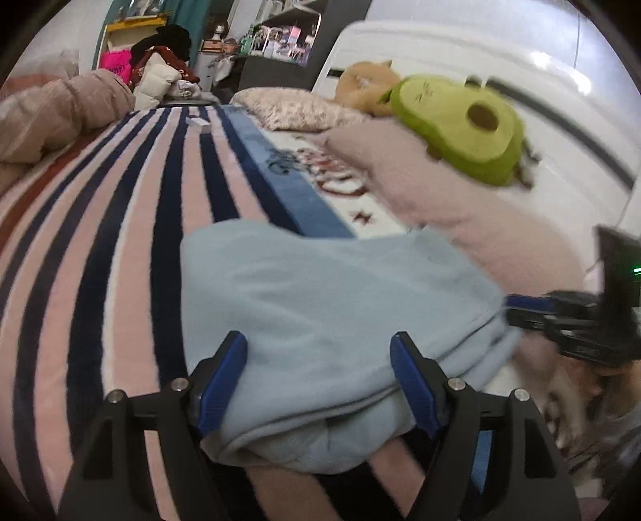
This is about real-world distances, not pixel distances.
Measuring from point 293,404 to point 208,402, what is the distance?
0.122 feet

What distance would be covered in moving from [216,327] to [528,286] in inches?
12.34

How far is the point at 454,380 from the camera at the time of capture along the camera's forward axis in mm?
72

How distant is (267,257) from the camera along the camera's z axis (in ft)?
0.522

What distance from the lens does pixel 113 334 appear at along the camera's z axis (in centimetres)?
12.1

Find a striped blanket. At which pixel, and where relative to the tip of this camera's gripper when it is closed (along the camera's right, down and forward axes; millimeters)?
[120, 209], offset (-240, -109, 90)

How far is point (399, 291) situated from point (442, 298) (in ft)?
0.133

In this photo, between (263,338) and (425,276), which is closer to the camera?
(263,338)

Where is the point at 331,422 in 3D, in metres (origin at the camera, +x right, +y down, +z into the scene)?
(0.007, 0.075, 0.105)

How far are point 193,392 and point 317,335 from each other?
7.5 centimetres

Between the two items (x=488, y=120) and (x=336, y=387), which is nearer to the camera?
(x=336, y=387)

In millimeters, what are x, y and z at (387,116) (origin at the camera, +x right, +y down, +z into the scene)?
(223, -500, 663)

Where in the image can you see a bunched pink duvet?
(52, 112)

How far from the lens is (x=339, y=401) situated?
99 millimetres

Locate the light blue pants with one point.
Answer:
(321,317)

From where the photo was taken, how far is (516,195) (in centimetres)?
42.6

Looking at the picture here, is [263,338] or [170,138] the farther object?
[170,138]

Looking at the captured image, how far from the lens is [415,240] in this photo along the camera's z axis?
247 millimetres

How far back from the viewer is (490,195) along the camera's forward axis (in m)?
0.380

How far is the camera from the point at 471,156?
0.417 meters
